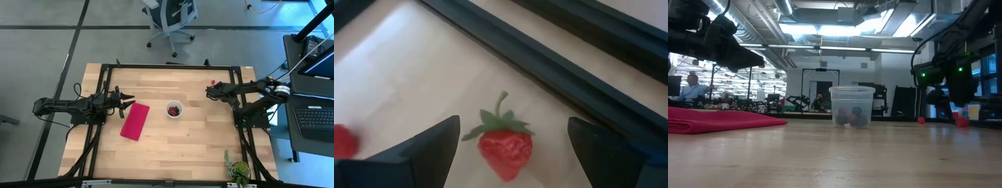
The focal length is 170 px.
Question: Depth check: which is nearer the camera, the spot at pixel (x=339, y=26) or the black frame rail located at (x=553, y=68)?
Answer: Between the spot at pixel (x=339, y=26) and the black frame rail located at (x=553, y=68), the lens is nearest to the black frame rail located at (x=553, y=68).

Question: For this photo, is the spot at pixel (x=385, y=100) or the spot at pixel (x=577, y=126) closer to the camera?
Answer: In the depth comparison of the spot at pixel (x=385, y=100) and the spot at pixel (x=577, y=126), the closer one is the spot at pixel (x=577, y=126).

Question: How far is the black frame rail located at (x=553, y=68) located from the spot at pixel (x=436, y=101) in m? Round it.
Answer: The Euclidean distance from the black frame rail located at (x=553, y=68) to the spot at pixel (x=436, y=101) measures 0.10 m.

